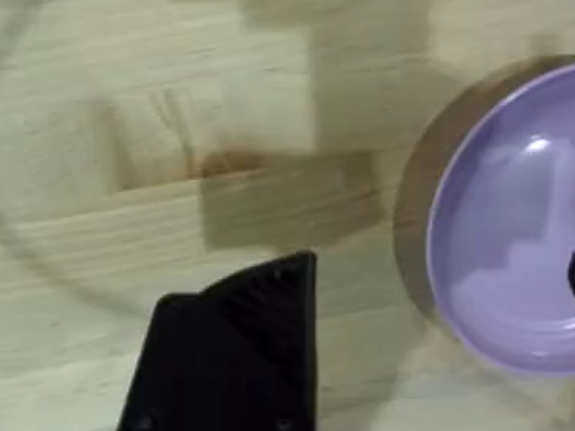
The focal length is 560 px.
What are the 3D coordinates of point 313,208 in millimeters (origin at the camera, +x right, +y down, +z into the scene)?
(14, -4, 303)

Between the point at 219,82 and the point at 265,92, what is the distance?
23mm

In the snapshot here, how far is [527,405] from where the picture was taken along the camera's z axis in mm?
350

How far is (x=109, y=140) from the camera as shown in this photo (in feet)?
0.940

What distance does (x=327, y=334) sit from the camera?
0.324m

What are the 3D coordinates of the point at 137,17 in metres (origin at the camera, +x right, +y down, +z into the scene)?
(-0.070, -0.092, 0.272)

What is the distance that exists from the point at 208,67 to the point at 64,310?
151 mm

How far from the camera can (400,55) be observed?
0.933 feet

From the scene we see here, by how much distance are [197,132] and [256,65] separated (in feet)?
0.145

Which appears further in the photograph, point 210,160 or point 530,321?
point 530,321

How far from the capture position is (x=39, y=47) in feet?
0.897

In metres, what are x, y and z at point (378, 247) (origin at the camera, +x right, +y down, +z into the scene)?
(0.051, 0.018, 0.312)

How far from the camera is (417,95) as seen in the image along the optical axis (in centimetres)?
29.0

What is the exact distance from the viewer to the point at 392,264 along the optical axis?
12.40 inches

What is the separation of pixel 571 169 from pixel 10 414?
1.129 feet

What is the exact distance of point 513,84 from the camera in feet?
0.958

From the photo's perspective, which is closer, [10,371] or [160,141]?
[160,141]

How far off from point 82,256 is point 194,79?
10.9 cm

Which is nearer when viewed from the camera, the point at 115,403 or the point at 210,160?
the point at 210,160

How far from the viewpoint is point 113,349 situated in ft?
1.042

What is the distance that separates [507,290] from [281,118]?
166 millimetres
